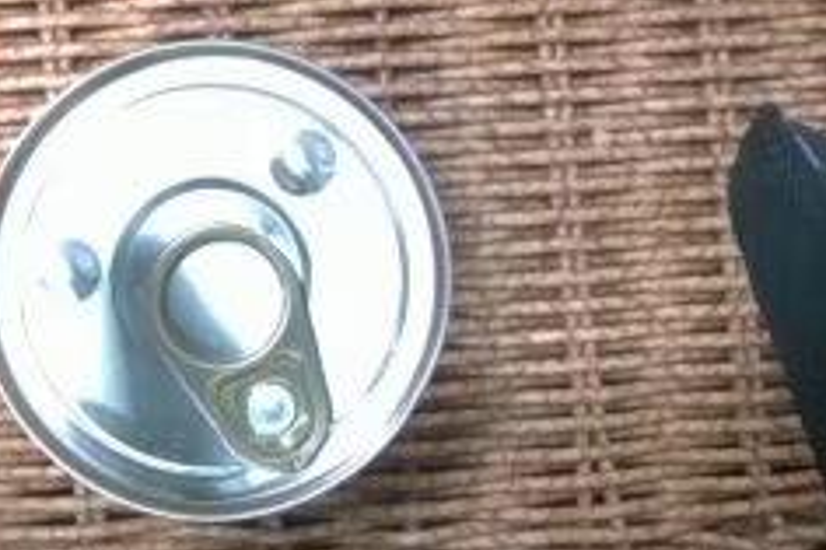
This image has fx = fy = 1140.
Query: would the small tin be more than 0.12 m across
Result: no
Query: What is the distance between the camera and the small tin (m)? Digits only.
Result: 0.154
